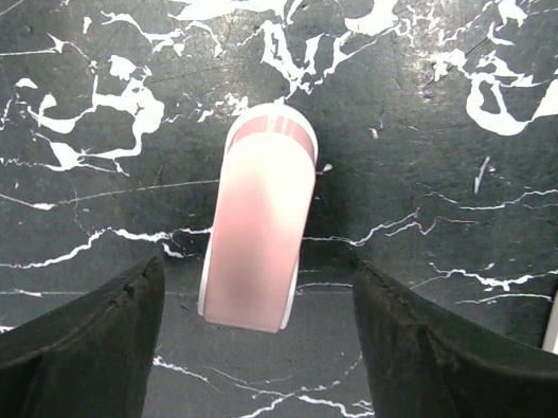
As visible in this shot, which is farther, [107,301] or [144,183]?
[144,183]

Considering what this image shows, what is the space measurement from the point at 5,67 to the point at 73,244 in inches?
2.35

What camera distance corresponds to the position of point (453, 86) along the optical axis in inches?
5.42

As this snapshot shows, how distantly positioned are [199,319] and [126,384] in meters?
0.054

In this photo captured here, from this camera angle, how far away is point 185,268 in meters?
0.155

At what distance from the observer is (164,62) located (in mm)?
136

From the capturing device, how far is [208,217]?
150 mm

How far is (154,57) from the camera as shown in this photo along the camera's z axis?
13.5 cm

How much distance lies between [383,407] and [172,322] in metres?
0.082

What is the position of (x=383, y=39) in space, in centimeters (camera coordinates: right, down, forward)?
(3.0, -4.9, 13.4)

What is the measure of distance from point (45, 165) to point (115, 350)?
75mm

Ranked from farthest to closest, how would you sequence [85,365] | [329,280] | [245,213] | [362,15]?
[329,280] > [362,15] > [245,213] > [85,365]

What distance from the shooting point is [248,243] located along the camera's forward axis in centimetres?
11.1

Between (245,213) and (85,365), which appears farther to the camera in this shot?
(245,213)

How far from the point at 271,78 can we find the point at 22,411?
0.349 ft

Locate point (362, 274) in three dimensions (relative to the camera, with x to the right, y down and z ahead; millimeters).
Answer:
(24, 19, 135)

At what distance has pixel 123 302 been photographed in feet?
0.344

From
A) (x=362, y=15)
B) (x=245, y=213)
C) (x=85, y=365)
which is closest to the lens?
(x=85, y=365)

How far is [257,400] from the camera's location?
171mm

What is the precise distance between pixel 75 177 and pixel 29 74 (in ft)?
0.111

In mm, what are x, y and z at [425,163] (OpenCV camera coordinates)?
(46, -14, 144)

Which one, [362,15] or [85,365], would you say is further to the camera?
[362,15]

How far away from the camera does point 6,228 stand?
15.1 cm
